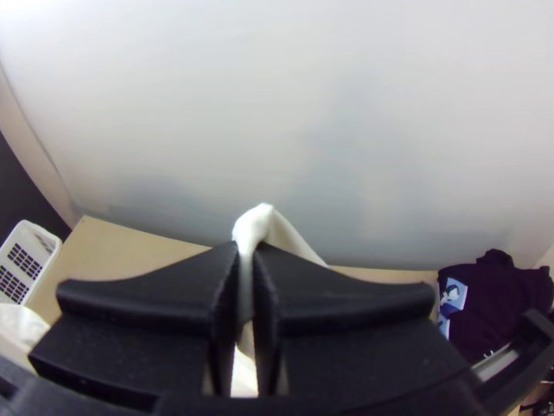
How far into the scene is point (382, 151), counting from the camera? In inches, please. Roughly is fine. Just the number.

17

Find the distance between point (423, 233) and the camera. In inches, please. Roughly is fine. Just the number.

22

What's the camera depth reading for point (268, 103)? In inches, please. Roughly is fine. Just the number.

17

